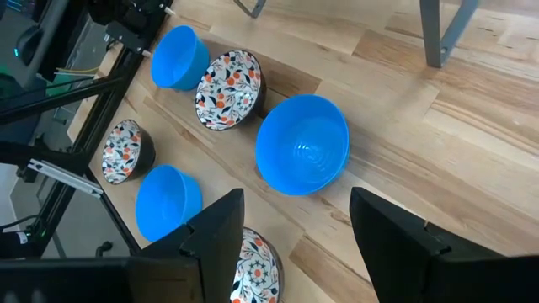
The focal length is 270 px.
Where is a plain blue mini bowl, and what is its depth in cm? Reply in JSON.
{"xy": [180, 61], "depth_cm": 53.1}
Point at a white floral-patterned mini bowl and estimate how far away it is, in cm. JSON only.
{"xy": [258, 278], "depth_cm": 34.3}
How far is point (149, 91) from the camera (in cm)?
59.0
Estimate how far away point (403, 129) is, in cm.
30.4
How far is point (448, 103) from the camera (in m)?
0.286
